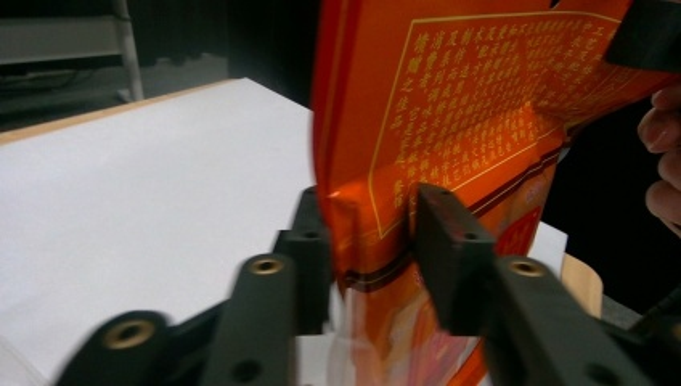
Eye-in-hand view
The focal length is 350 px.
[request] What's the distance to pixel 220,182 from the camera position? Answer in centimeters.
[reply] 35.6 centimeters
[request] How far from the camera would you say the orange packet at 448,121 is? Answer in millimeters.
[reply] 109 millimeters
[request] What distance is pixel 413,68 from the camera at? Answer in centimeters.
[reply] 7.5 centimeters
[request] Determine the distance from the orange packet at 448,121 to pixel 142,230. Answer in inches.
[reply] 10.8 inches
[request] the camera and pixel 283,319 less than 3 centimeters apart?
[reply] No
